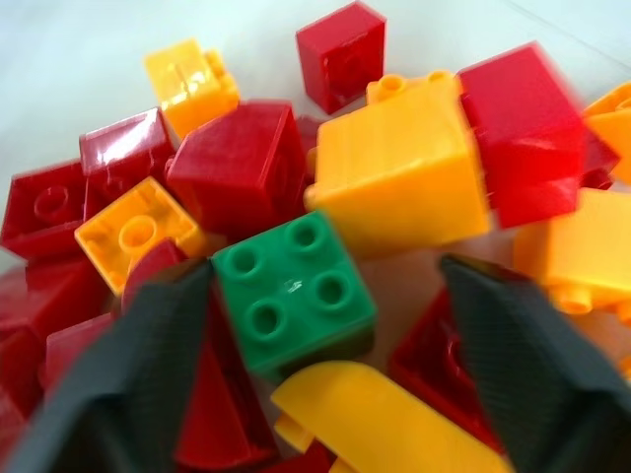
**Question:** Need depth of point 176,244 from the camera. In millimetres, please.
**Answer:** About 102 mm.

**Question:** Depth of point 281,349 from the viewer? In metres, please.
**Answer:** About 0.084 m.

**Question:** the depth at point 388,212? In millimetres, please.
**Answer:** About 96 mm.

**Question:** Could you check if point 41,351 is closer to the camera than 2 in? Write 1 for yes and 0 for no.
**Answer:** 0

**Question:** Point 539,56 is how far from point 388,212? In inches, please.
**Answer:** About 2.1 in.

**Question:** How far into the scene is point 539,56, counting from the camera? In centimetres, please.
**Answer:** About 9.6 cm.

